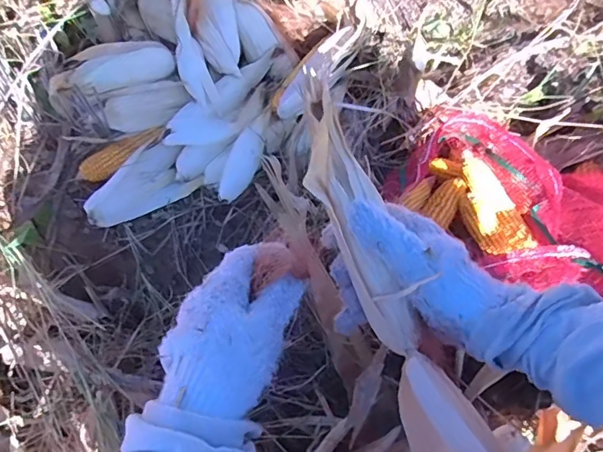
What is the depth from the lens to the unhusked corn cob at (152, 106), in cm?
80.3
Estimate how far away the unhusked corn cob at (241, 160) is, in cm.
78.0
